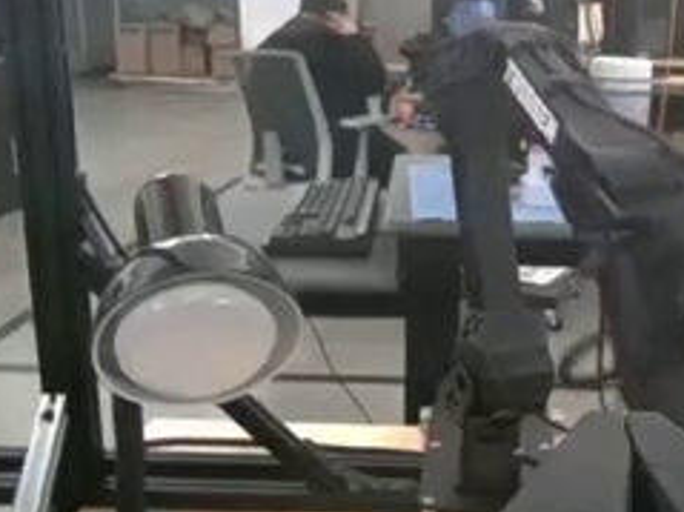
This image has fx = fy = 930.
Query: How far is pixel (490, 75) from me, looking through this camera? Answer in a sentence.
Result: In this image, the depth of pixel (490, 75) is roughly 73.6 cm.
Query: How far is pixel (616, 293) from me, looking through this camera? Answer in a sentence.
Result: In this image, the depth of pixel (616, 293) is roughly 55.7 cm.
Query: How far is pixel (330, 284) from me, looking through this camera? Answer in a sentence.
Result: In this image, the depth of pixel (330, 284) is roughly 129.7 cm.
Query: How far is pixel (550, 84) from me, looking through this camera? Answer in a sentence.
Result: In this image, the depth of pixel (550, 84) is roughly 65.8 cm.
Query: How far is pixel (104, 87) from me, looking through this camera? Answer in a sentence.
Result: In this image, the depth of pixel (104, 87) is roughly 543.2 cm.
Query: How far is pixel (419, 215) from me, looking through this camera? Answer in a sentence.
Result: In this image, the depth of pixel (419, 215) is roughly 144.0 cm.
